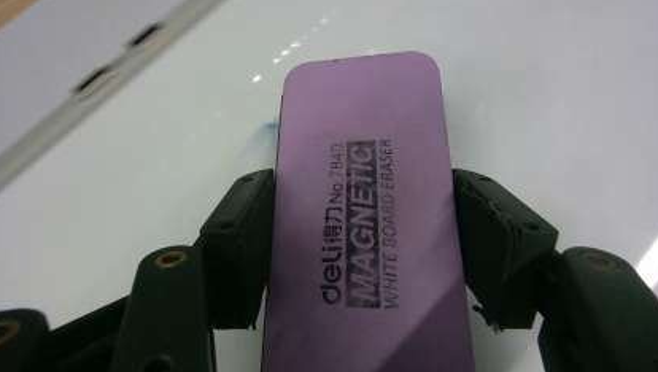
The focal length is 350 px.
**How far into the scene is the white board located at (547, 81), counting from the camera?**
0.130 m

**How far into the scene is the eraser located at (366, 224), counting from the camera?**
0.082 m

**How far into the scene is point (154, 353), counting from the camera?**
0.045 m

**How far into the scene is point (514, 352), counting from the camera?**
0.094 m

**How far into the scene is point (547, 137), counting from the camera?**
0.122 m

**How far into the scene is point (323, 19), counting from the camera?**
0.158 m

